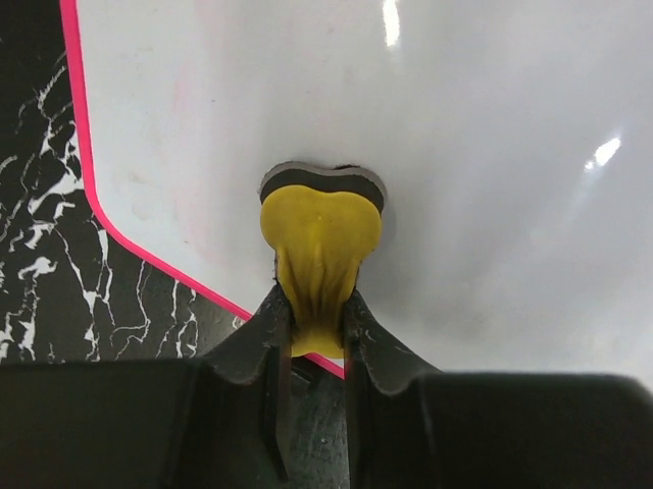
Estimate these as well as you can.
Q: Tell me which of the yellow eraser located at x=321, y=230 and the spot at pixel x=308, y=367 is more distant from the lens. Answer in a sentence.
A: Between the yellow eraser located at x=321, y=230 and the spot at pixel x=308, y=367, the object deeper in the scene is the spot at pixel x=308, y=367.
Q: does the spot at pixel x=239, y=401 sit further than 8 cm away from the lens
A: no
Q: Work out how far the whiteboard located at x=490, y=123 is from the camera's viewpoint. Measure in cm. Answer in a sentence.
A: The distance between the lens and the whiteboard located at x=490, y=123 is 10.6 cm.
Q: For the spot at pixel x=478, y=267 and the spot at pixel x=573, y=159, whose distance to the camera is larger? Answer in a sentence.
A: Of the spot at pixel x=478, y=267 and the spot at pixel x=573, y=159, the one farther from the camera is the spot at pixel x=478, y=267.
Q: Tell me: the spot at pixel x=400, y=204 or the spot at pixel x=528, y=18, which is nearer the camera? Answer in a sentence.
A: Depth-wise, of the spot at pixel x=400, y=204 and the spot at pixel x=528, y=18, the nearer is the spot at pixel x=528, y=18.
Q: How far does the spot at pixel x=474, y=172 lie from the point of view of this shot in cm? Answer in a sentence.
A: In this image, the depth of the spot at pixel x=474, y=172 is roughly 11.5 cm.
